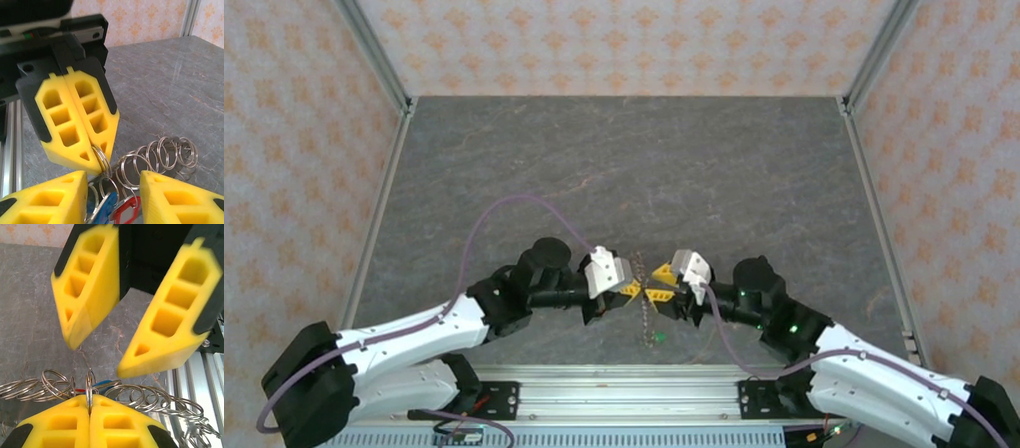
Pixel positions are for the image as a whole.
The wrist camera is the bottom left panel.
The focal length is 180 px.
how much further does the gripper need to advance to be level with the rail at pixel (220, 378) Around 155 mm.
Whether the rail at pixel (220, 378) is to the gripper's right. Yes.
